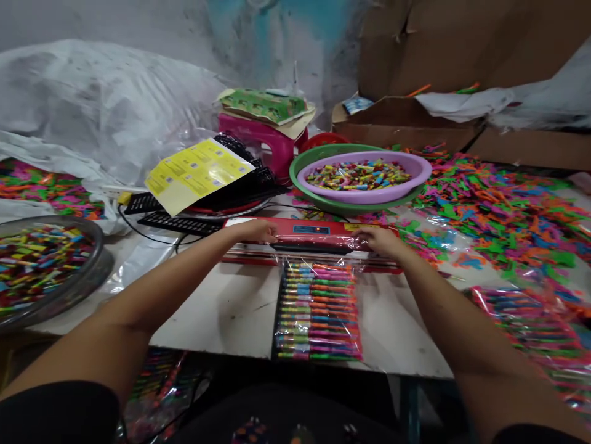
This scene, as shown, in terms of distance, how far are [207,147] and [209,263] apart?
1.446 feet

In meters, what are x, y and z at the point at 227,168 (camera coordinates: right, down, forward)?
(-0.175, -0.182, 0.497)

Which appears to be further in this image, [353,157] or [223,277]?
[353,157]

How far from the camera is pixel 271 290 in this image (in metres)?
0.442

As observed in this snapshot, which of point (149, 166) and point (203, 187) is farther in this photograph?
point (149, 166)

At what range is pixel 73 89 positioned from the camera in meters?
0.487

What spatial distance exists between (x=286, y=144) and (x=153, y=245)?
53.6cm

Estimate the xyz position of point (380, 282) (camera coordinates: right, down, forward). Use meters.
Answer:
(0.206, 0.195, 0.481)

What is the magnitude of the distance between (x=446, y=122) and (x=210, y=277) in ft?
3.051

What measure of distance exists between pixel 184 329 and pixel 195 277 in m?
0.226

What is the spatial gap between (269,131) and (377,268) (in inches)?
22.24

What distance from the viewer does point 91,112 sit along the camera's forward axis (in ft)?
1.666

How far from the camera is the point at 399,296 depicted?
1.504ft

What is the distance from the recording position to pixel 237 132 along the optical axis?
576mm

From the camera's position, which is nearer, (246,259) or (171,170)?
(246,259)

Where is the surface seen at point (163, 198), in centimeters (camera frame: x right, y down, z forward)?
(-33.1, -7.8, 47.7)

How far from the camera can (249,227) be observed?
13.81 inches

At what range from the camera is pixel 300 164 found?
0.598 meters

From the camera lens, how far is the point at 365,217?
0.612 meters

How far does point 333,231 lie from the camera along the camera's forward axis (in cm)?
47.2

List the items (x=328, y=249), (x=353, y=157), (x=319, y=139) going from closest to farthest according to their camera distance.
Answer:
1. (x=328, y=249)
2. (x=353, y=157)
3. (x=319, y=139)

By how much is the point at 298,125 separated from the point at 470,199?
2.033 feet

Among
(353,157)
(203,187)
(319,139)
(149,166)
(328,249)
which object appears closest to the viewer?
(328,249)
